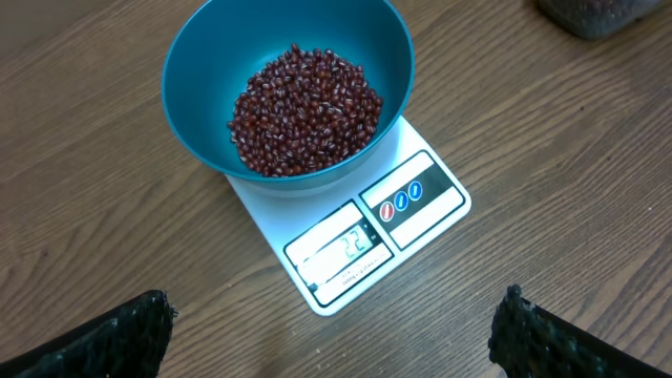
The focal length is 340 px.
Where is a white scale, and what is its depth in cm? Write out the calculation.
Pixel: (343, 230)
Endpoints: (274, 249), (431, 148)
Apparent span = sqrt((431 - 274)^2 + (249 - 148)^2) = 187 px
True span ≈ 15.1 cm
Depth = focal length * true span / apparent span = 340 * 15.1 / 187 = 27.5 cm
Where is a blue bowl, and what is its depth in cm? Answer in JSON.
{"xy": [236, 35], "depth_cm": 27.2}
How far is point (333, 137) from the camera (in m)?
0.253
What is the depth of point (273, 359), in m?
0.257
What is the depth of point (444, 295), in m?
0.262
